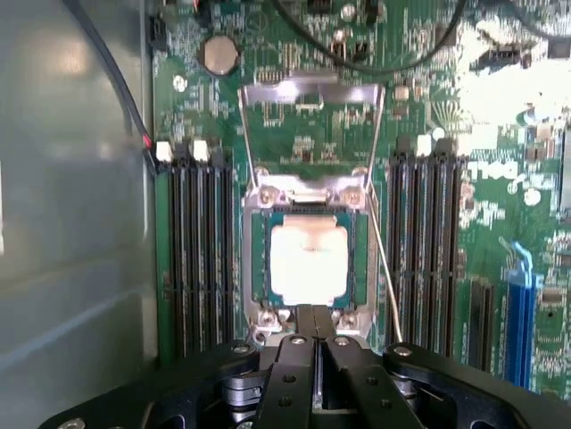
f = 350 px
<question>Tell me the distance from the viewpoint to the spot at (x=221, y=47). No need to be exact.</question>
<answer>I'd say 0.19 m.</answer>
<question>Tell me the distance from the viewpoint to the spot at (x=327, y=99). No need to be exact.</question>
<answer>I'd say 0.19 m.</answer>
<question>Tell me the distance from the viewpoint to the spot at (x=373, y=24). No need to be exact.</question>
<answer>I'd say 0.19 m.</answer>
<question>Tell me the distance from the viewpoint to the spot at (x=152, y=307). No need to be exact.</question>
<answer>I'd say 0.21 m.</answer>
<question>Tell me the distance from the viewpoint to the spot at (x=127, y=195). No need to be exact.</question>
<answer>I'd say 0.18 m.</answer>
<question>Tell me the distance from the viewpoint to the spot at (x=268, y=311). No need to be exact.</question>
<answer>I'd say 0.20 m.</answer>
